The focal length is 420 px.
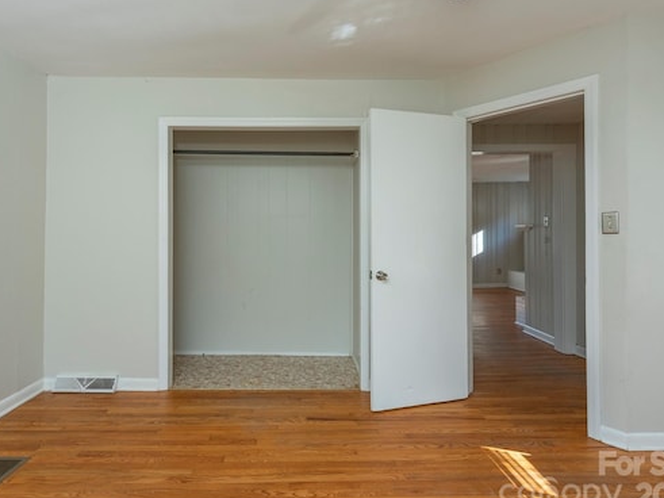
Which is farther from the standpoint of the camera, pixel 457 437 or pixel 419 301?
pixel 419 301

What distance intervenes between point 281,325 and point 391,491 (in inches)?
96.5

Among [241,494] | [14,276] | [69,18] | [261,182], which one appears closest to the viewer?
[241,494]

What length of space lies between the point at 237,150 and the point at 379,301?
85.7 inches

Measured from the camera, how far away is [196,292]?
419 centimetres

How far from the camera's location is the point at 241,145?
4101 mm

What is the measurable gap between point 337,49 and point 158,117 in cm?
146

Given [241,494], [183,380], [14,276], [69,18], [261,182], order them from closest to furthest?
[241,494], [69,18], [14,276], [183,380], [261,182]

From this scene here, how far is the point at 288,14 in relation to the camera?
228cm

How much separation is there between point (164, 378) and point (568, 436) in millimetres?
2745

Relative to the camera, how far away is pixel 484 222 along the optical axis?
32.6ft

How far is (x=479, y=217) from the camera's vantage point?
9.89 meters

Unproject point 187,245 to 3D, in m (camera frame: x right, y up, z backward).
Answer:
(-1.46, 0.04, -4.17)

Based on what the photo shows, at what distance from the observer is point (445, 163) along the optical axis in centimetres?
305

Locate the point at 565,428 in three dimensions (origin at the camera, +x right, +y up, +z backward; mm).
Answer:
(1421, -1094, -2706)

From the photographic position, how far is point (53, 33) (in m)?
2.42

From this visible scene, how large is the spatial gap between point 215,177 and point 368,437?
2810 millimetres

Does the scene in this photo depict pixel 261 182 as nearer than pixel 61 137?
No

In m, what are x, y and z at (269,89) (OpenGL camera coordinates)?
(-0.49, 1.24, -3.24)

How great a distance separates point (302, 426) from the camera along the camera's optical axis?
2.60 metres

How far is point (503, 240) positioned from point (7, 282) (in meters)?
9.55

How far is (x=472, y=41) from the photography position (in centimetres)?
271

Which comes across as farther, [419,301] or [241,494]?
[419,301]
